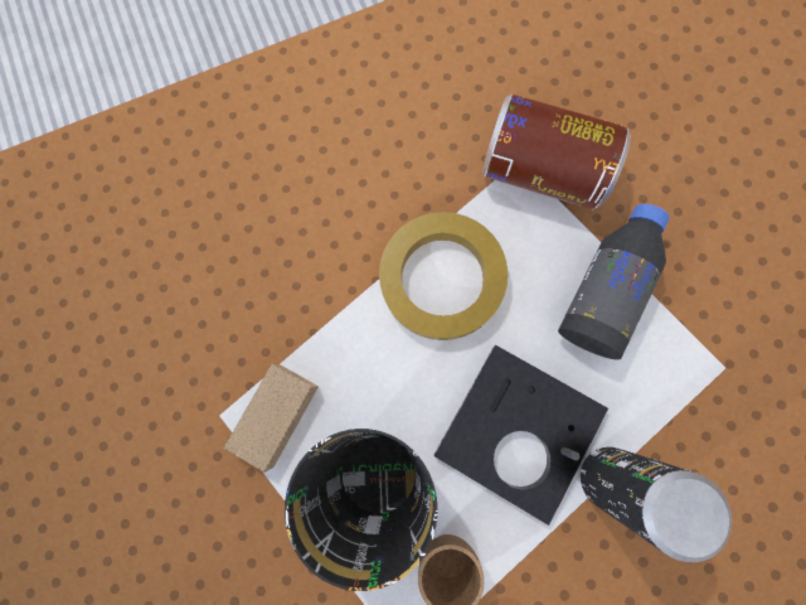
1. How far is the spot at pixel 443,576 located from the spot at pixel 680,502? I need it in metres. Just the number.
0.21
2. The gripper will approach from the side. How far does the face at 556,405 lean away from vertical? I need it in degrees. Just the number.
90
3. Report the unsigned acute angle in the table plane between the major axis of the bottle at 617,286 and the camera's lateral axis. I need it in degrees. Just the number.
62
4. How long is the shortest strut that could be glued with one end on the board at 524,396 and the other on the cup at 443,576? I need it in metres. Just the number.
0.05
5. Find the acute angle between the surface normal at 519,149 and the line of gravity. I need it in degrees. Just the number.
37
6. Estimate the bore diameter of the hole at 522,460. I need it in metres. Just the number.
0.05
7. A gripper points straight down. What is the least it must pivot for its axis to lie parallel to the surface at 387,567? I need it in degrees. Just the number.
7
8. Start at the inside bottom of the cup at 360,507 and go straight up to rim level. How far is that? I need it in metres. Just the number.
0.12
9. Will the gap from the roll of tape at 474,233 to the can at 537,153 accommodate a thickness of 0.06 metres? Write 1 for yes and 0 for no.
0
